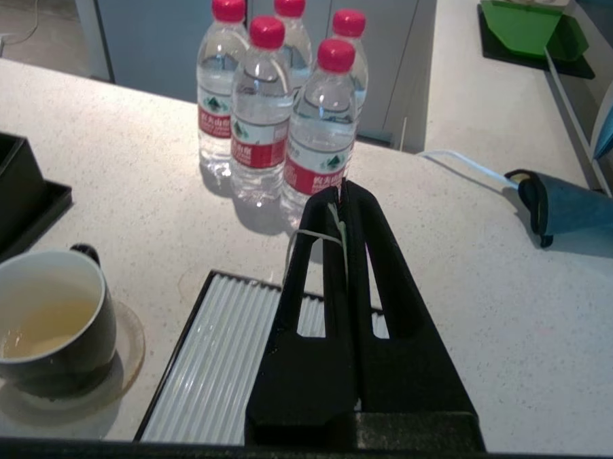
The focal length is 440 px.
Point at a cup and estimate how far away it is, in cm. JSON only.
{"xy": [41, 283], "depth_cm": 33.1}
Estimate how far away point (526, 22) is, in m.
0.976
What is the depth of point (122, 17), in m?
1.674
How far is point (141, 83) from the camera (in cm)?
184.2
